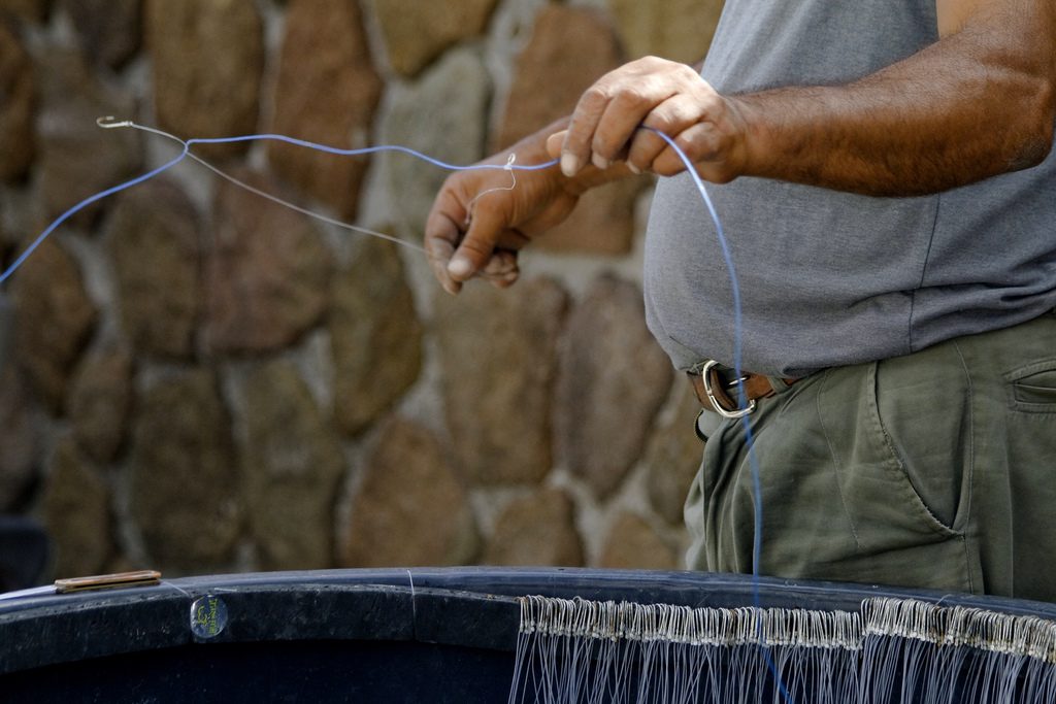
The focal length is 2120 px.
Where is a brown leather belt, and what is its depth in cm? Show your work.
Location: (728, 390)
Edges: (693, 388), (793, 383)
Size in pixels = √((793 − 693)² + (388 − 383)²) = 100 px
Actual size ≈ 9.4 cm
Distance = focal length × actual size / size in pixels = 2120 × 9.4 / 100 = 199.3 cm
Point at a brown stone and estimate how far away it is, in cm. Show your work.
Location: (608, 386)
Edges: (598, 495), (617, 279)
Size in pixels = √((617 − 598)² + (495 − 279)²) = 217 px
Actual size ≈ 28.4 cm
Distance = focal length × actual size / size in pixels = 2120 × 28.4 / 217 = 277.5 cm
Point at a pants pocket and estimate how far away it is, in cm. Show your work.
Location: (893, 457)
Edges: (868, 364), (917, 545)
Size in pixels = √((917 − 868)² + (545 − 364)²) = 188 px
Actual size ≈ 16.3 cm
Distance = focal length × actual size / size in pixels = 2120 × 16.3 / 188 = 183.8 cm
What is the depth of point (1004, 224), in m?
1.864
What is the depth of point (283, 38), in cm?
308.6
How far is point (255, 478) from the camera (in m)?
3.202
